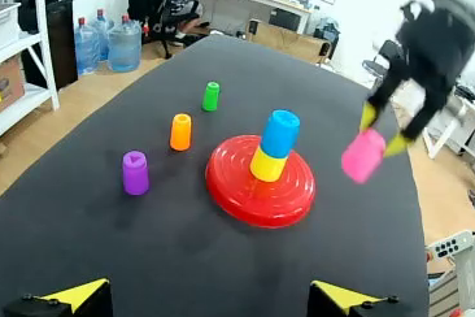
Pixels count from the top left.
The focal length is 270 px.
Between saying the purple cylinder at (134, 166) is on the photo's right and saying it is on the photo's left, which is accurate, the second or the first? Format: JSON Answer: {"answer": "the second"}
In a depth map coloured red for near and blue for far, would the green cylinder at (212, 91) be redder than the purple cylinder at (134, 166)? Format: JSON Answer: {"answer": "no"}
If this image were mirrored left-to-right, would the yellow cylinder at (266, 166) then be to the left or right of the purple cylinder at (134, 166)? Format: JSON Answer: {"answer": "left"}
